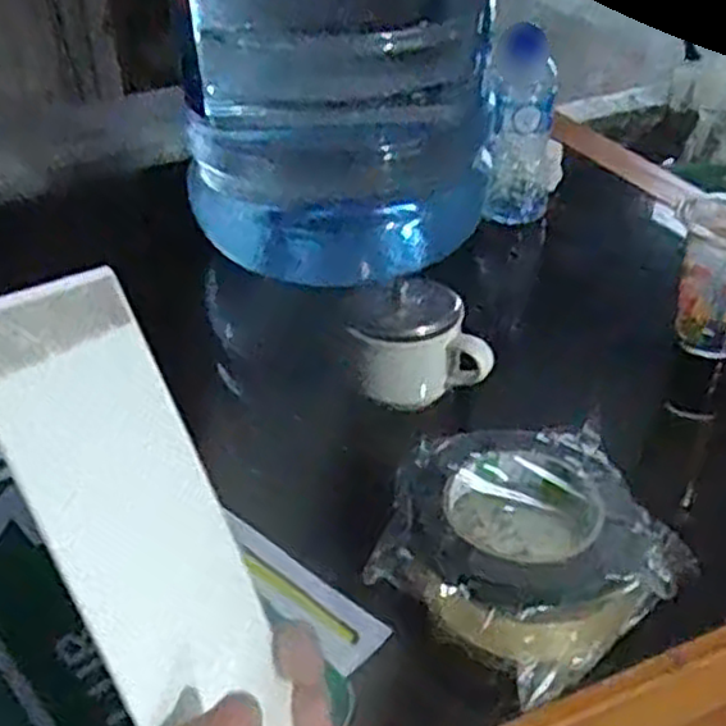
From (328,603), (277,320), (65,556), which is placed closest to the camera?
(65,556)

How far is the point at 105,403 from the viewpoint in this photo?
0.314 metres

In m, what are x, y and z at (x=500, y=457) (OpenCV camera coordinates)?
(0.077, 0.053, 0.498)

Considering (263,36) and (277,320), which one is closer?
(263,36)

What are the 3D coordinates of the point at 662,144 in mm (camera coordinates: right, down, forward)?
(621, -454, 1865)

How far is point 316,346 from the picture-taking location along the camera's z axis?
0.883m

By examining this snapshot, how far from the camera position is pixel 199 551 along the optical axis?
34.2cm

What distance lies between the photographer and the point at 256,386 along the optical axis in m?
0.874

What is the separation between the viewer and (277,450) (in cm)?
88.8

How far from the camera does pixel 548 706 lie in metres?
0.425

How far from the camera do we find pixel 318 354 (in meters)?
0.883

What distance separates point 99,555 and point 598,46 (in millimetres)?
2611

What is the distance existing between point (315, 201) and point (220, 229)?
0.090 meters

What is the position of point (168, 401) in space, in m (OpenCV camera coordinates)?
(-0.078, 0.015, 0.352)

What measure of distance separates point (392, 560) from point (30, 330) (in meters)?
0.266

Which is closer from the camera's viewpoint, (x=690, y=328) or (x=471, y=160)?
(x=690, y=328)

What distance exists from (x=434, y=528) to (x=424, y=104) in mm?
390

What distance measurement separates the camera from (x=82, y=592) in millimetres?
274

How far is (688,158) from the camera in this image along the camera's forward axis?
6.084 ft

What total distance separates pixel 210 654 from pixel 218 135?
0.500 m

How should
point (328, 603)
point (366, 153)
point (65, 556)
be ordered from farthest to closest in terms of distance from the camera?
point (366, 153), point (328, 603), point (65, 556)

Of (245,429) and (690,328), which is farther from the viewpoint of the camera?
(245,429)

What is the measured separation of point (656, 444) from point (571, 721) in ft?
1.014
